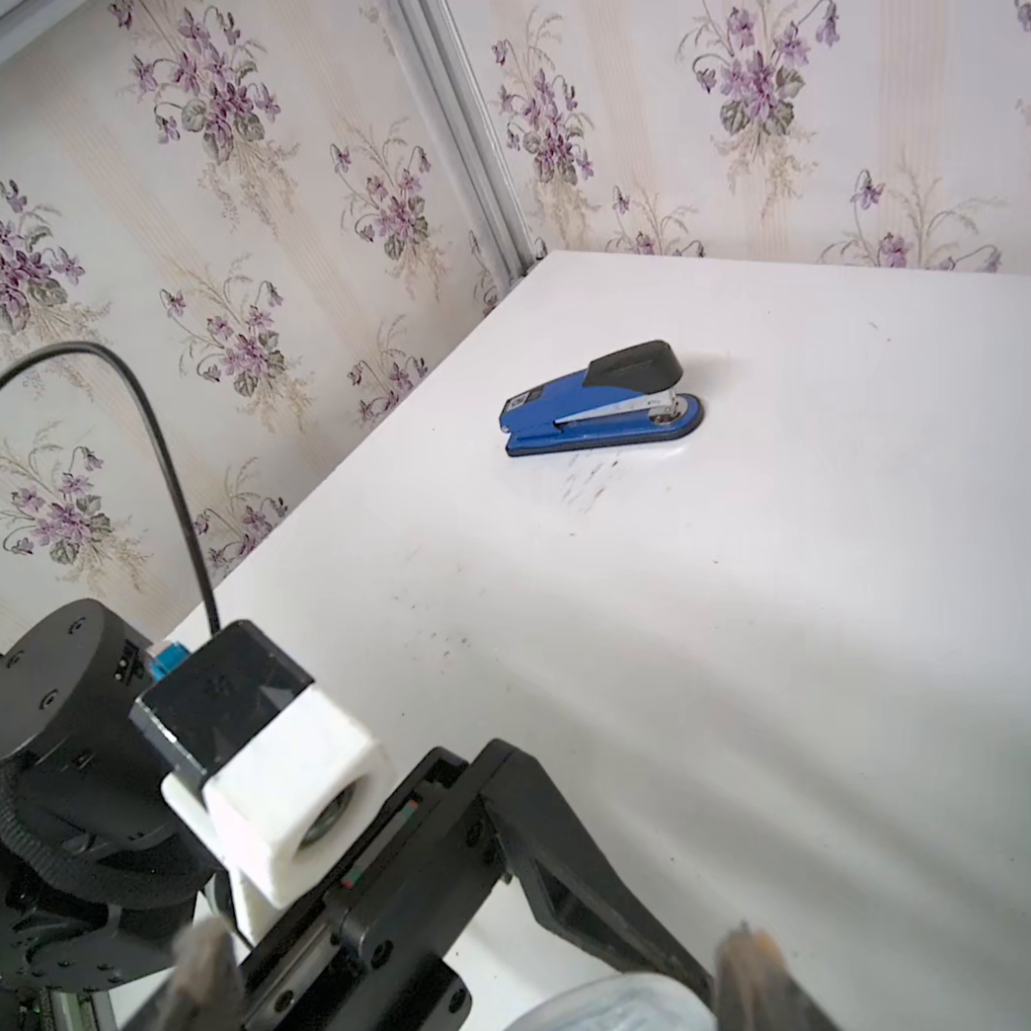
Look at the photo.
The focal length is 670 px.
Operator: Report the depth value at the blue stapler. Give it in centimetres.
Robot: Around 48.0 cm.
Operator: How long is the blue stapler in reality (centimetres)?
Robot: Around 13.7 cm.
